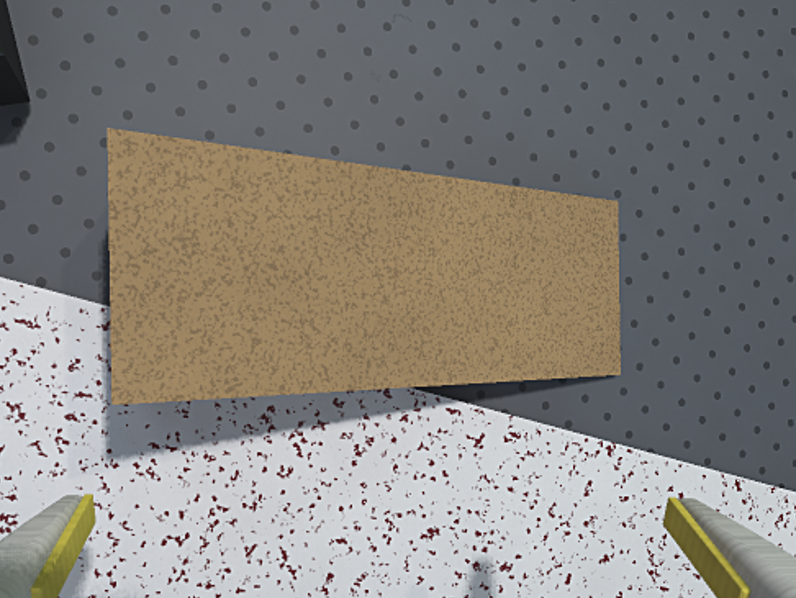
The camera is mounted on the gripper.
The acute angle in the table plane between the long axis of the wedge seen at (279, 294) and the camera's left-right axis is 1°.
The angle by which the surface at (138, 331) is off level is 19°.
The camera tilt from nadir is 18°.
